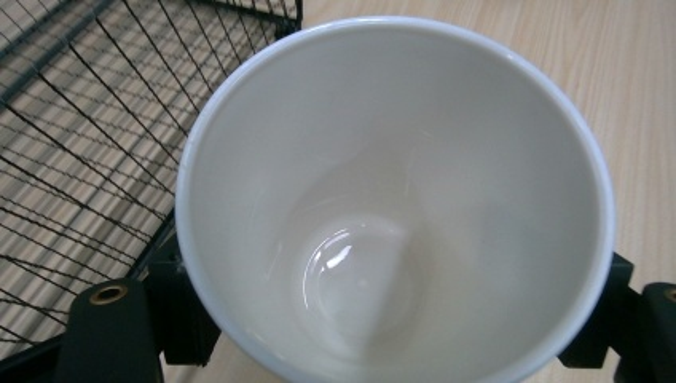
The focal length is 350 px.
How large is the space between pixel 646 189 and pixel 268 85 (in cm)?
21.6

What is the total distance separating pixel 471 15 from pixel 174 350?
0.279m

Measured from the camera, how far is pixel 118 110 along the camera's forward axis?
230 millimetres

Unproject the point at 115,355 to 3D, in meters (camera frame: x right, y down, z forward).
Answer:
(-0.032, 0.024, 0.050)

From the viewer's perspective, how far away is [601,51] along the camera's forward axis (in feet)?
0.757

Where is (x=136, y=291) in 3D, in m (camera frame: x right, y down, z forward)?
(-0.038, 0.019, 0.064)

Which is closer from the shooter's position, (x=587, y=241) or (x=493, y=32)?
(x=587, y=241)

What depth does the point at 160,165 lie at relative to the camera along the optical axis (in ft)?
0.677

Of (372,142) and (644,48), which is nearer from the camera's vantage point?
(372,142)

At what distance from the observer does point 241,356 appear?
0.519 ft

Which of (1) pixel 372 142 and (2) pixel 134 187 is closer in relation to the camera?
(1) pixel 372 142

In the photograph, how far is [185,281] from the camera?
68 mm

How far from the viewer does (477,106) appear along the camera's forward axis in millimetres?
68

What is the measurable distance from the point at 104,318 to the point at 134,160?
166 millimetres

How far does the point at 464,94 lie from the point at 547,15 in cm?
24.8

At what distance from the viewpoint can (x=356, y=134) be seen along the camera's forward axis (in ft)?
0.282

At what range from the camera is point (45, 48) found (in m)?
0.263
